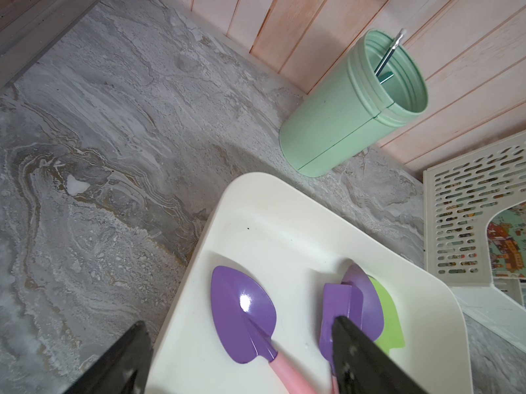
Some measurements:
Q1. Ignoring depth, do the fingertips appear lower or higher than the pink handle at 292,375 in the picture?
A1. In the picture, the fingertips appear higher than the pink handle at 292,375.

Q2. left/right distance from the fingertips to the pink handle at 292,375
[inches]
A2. 2.2 inches to the right, more or less.

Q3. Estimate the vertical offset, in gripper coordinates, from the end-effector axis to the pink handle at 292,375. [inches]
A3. The gripper should go 7.0 inches down.

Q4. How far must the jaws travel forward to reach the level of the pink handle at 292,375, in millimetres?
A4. 72 millimetres along the approach axis.

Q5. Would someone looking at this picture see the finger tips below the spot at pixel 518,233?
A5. Yes.

